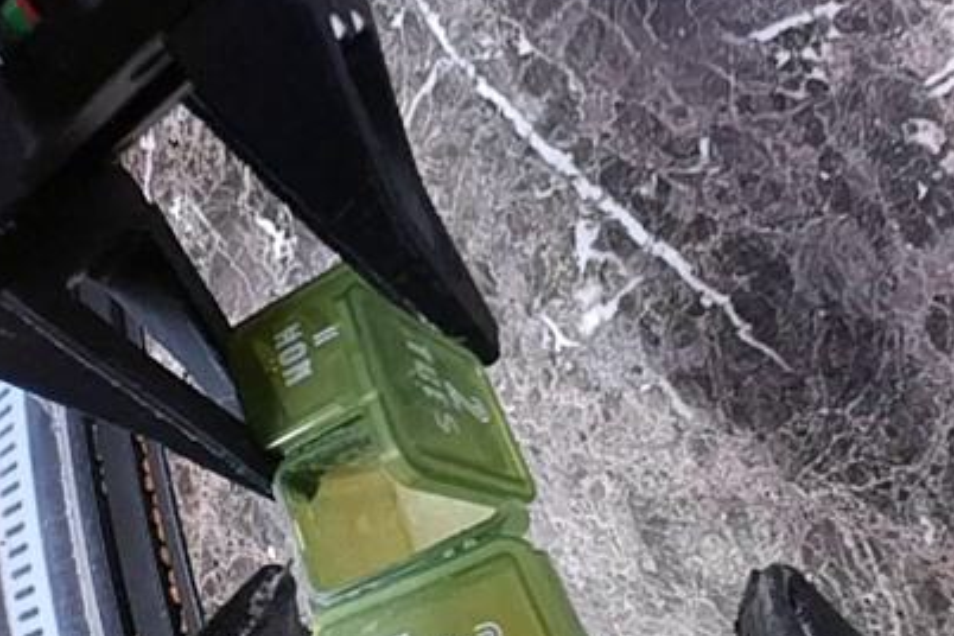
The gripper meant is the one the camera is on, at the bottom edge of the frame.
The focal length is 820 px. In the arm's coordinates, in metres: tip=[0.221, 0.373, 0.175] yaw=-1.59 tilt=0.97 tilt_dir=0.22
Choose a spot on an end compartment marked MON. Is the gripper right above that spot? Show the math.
End compartment marked MON: at (295, 352)
Going straight down, the gripper lands at: (568, 608)
Error right in the picture ≈ -0.051 m
Error up in the picture ≈ 0.044 m
Picture right, in the arm's axes = (cos(yaw), sin(yaw)) = (cos(-1.59), sin(-1.59)) = (-0.019, -1.000)
Picture up, in the arm's axes = (-sin(yaw), cos(yaw)) = (1.000, -0.019)
Move = error right × picture right + error up × picture up = -0.051 × (-0.019, -1.000) + 0.044 × (1.000, -0.019) = (0.045, 0.050) m
Goal = tip + move = (0.221, 0.373) + (0.045, 0.050) = (0.266, 0.423) m
Distance to move = √(0.045² + 0.050²) = 0.067 m
Lined up (within 0.02 m)? 0.067 ≥ 0.02, so no
